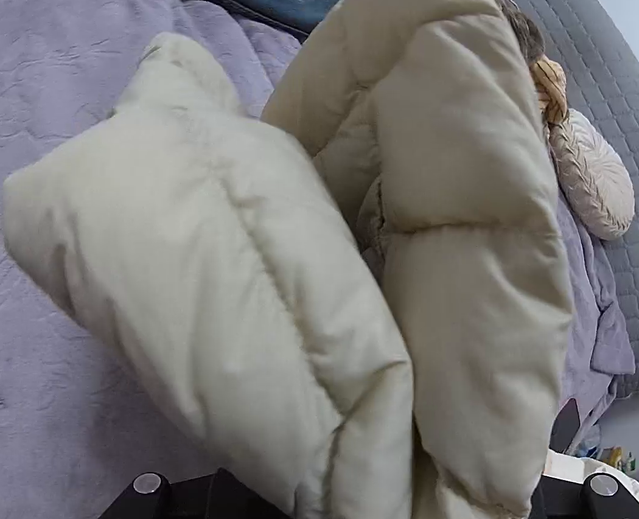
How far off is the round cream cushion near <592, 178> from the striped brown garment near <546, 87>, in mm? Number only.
267
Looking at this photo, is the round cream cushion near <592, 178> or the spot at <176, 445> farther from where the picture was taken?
round cream cushion near <592, 178>
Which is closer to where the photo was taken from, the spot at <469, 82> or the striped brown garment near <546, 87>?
spot at <469, 82>
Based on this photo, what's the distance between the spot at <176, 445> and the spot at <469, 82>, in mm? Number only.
211
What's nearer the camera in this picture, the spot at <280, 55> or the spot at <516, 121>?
spot at <516, 121>
